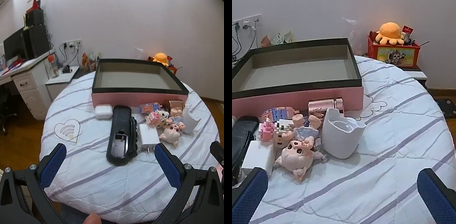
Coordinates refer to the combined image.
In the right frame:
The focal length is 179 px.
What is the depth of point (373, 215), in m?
0.173
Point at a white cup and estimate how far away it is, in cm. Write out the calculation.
Position in the image: (342, 135)
Endpoints: (322, 126), (358, 144)
Span in the image = √((358 − 322)² + (144 − 126)²) = 40 px
Physical span ≈ 5.0 cm
Depth = focal length × physical span / span in the image = 179 × 5.0 / 40 = 22.4 cm
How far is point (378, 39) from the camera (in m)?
1.068
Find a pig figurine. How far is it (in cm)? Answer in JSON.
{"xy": [297, 154], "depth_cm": 20.9}
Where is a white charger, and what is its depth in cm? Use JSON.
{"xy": [259, 154], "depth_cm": 22.1}
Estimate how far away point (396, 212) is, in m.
0.173
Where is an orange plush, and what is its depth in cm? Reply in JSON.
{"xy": [390, 32], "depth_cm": 100.7}
